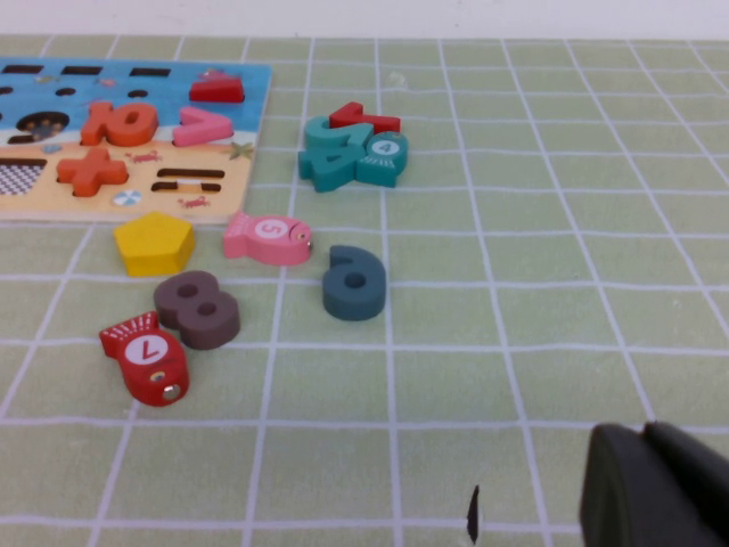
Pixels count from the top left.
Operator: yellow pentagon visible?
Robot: Yes
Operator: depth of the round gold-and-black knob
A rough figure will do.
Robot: No round gold-and-black knob in view, so I can't say.
